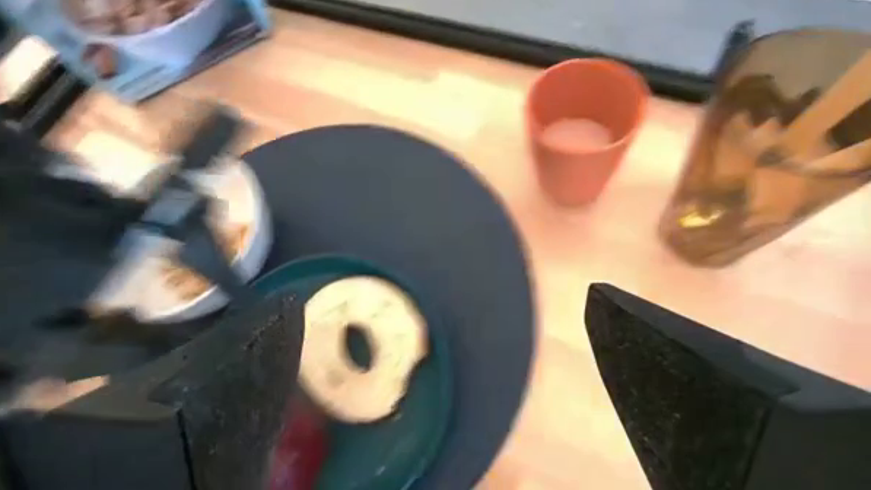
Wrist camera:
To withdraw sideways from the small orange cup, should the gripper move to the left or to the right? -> left
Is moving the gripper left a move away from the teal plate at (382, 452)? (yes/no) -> no
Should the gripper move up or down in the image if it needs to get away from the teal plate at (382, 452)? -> up
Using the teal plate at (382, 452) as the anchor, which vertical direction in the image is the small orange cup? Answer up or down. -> up
